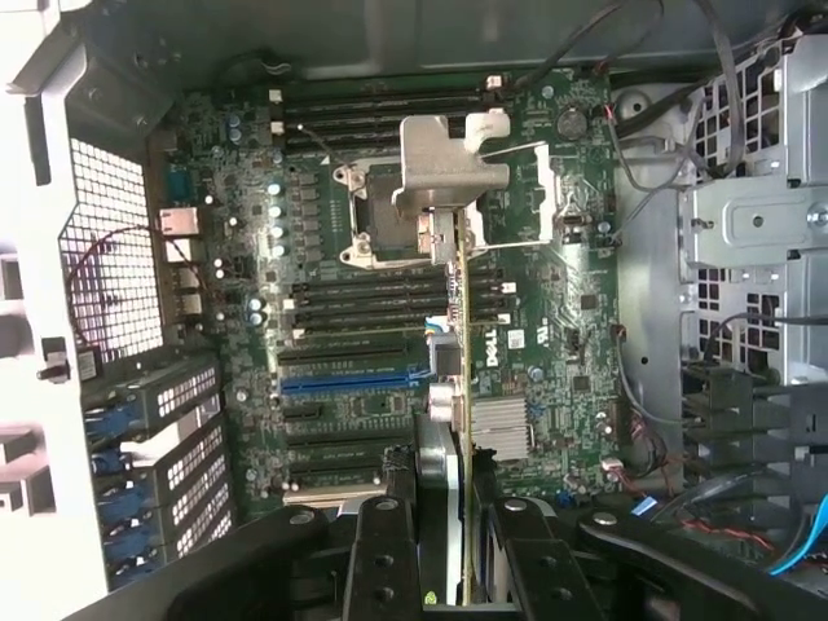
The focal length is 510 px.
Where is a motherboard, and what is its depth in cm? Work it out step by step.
Pixel: (326, 317)
Edge pixels: (203, 303), (616, 282)
Span in the image = √((616 - 203)² + (303 - 282)²) = 414 px
Real span ≈ 28.9 cm
Depth = focal length × real span / span in the image = 510 × 28.9 / 414 = 35.6 cm
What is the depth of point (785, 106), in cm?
27.9
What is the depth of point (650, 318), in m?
0.382
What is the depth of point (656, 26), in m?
0.291
